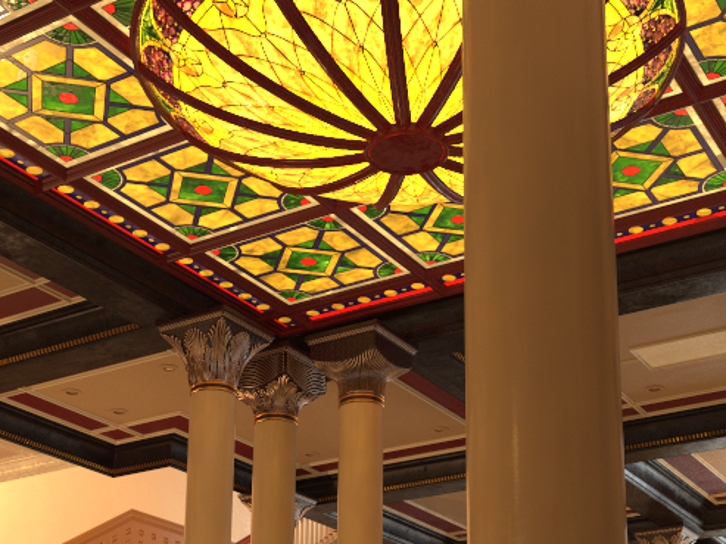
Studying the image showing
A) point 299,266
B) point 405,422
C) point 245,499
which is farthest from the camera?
point 245,499

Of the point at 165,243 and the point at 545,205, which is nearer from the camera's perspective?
the point at 545,205

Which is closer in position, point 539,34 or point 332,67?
point 539,34

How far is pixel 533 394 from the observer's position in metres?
2.73

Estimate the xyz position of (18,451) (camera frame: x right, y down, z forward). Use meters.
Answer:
(-3.85, 2.00, 14.30)

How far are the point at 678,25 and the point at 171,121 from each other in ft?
9.52

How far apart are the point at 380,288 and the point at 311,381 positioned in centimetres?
108

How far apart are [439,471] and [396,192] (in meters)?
6.95

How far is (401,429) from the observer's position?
13.3 m

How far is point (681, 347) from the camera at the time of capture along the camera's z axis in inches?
444

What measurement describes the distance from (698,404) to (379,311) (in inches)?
157

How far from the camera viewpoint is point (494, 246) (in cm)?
292

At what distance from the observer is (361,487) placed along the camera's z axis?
967 centimetres

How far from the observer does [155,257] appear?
31.5ft

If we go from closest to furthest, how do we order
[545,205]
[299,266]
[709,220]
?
[545,205] < [709,220] < [299,266]

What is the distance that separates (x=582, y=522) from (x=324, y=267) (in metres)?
7.26

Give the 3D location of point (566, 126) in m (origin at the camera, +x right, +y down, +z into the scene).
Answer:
(0.45, -0.32, 3.01)

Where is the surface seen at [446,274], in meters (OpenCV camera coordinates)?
(0.63, 0.03, 9.93)

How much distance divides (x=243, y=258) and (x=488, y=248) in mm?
6853

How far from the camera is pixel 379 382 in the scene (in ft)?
33.1

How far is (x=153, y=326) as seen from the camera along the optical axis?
397 inches

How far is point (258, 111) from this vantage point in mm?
7093

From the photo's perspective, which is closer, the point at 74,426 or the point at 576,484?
the point at 576,484
